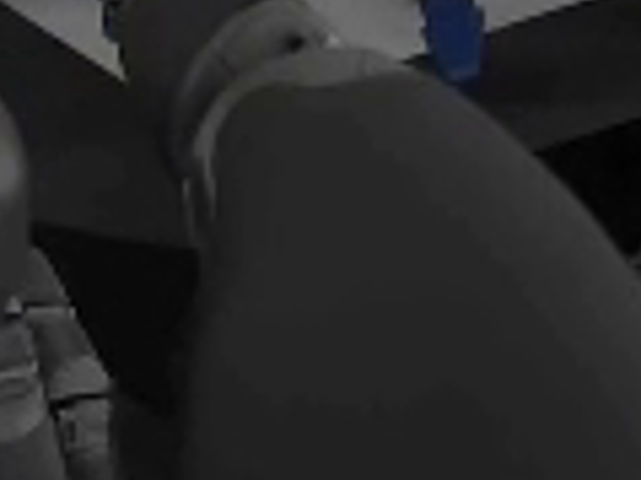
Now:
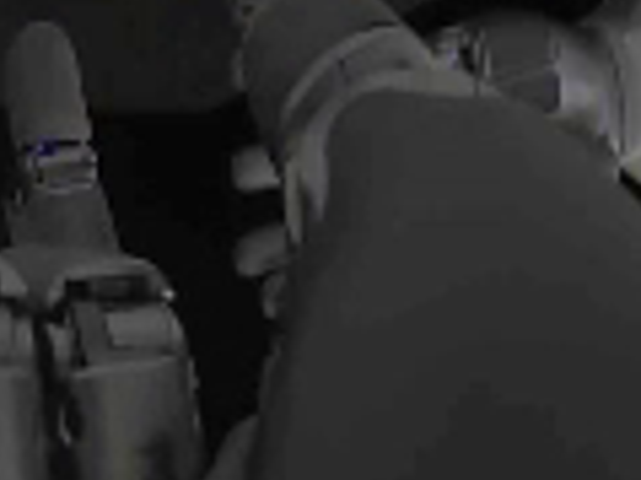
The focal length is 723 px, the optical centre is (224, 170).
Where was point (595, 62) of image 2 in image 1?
out of view
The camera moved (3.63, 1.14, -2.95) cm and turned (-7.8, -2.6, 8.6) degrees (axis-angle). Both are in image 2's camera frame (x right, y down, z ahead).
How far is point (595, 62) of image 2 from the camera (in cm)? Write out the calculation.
Match in image 1: out of view, so can't triangulate
Depth by eye ≈ 32.1 cm
